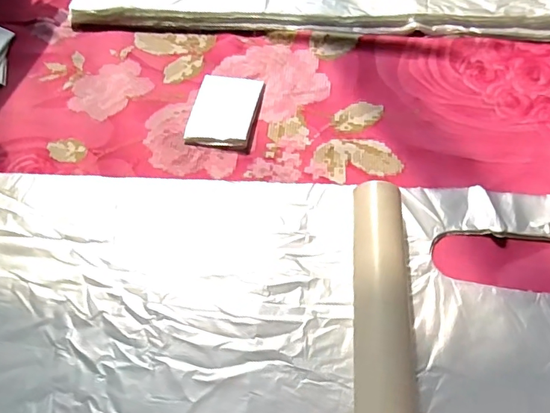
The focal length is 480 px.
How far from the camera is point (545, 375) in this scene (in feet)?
1.067

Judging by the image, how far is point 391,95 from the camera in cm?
47.8

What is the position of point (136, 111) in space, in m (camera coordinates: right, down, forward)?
(-0.141, -0.097, 0.488)

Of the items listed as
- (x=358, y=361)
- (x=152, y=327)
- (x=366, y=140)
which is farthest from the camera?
(x=366, y=140)

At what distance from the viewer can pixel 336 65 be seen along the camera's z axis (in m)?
0.505

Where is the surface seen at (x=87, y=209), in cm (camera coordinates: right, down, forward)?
(-16.7, 0.2, 42.6)

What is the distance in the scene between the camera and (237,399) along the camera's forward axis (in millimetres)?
332

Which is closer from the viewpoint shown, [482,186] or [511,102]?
[482,186]

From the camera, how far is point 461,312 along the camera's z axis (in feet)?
1.162

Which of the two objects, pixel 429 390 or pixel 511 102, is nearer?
pixel 429 390

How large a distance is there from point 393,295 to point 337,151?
0.526ft

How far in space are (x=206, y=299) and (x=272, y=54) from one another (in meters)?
0.283

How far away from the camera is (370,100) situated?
477 millimetres

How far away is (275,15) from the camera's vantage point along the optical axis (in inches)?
21.01

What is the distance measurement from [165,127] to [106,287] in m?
0.170

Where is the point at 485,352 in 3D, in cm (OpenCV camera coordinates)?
(14.9, 10.3, 33.9)

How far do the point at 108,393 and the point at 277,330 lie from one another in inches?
5.05

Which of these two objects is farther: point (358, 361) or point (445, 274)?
point (445, 274)

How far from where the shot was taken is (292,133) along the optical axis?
18.11 inches

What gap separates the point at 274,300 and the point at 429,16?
35.0 cm

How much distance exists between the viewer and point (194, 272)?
0.386 metres

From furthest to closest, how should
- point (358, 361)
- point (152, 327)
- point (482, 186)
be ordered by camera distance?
1. point (482, 186)
2. point (152, 327)
3. point (358, 361)

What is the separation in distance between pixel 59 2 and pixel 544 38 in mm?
549
